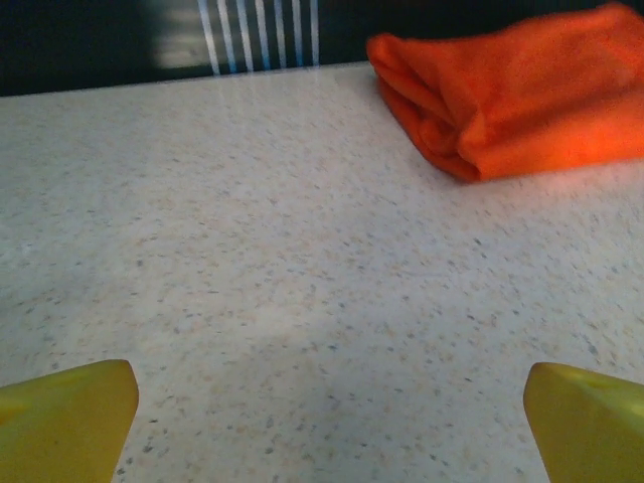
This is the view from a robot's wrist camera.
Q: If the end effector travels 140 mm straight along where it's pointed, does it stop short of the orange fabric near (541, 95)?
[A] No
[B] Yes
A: B
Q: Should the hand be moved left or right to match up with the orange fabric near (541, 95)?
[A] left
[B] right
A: B
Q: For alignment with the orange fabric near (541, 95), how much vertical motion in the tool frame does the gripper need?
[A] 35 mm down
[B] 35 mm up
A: B
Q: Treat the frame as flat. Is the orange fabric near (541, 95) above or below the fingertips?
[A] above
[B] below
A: A
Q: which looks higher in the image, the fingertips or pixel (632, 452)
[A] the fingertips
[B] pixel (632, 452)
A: A
